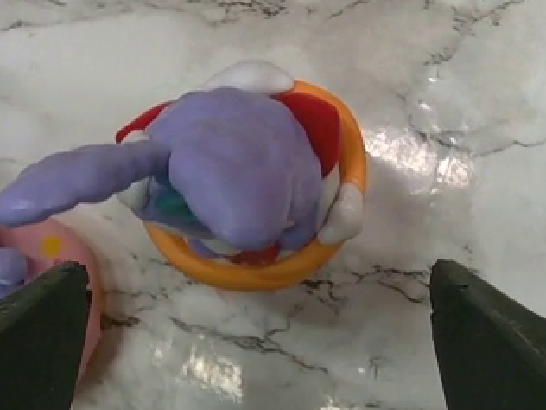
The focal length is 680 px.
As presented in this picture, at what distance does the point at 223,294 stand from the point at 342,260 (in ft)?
0.116

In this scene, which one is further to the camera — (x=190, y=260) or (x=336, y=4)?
(x=336, y=4)

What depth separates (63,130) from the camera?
0.706ft

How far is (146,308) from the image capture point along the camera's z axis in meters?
0.199

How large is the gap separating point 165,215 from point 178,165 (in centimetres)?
3.3

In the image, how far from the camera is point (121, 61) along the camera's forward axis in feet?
0.692

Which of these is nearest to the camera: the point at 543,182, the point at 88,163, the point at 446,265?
the point at 88,163

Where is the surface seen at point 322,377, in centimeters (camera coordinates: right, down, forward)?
(1.3, 4.6, 18.0)

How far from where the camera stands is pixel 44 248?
0.617 feet

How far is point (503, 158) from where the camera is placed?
172mm

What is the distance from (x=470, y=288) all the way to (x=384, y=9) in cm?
9.3

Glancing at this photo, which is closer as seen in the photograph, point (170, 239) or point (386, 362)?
point (170, 239)

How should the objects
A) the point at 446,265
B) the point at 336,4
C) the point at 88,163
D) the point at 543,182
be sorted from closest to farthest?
the point at 88,163 < the point at 446,265 < the point at 543,182 < the point at 336,4

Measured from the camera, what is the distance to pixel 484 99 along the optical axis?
0.575 ft

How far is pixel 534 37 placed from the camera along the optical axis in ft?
0.568

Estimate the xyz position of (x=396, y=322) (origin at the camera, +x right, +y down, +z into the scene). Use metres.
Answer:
(0.032, 0.030, 0.176)

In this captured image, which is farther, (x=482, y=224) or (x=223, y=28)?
(x=223, y=28)

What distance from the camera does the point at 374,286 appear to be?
0.179m

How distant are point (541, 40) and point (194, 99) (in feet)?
0.334

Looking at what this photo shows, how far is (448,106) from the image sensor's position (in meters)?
0.178

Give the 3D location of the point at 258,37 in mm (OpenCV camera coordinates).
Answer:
(-4, -49, 197)

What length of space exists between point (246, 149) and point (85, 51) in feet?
0.475

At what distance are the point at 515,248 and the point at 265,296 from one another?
0.067 meters
